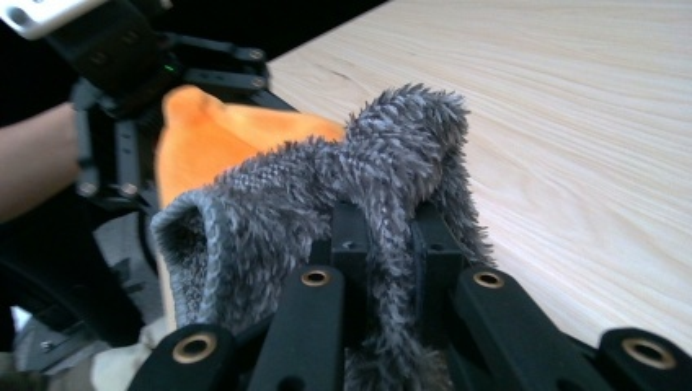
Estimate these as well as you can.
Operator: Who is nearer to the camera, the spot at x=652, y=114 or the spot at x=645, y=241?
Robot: the spot at x=645, y=241
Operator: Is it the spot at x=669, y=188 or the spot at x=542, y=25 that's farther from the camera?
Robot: The spot at x=542, y=25, it's more distant.
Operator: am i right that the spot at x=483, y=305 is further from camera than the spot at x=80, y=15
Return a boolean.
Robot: False
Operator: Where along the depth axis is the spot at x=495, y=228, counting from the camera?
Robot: The camera is 0.211 metres from the spot at x=495, y=228.
